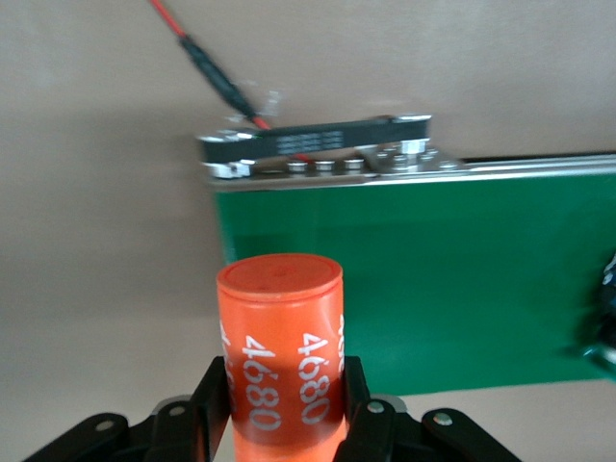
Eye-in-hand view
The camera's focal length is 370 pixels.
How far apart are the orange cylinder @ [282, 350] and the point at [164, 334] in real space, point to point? 216 mm.
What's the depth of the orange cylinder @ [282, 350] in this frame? 123 mm.
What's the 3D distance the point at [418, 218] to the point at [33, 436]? 399 mm.
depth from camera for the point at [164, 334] 304 mm.
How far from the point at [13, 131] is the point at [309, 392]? 244 mm.
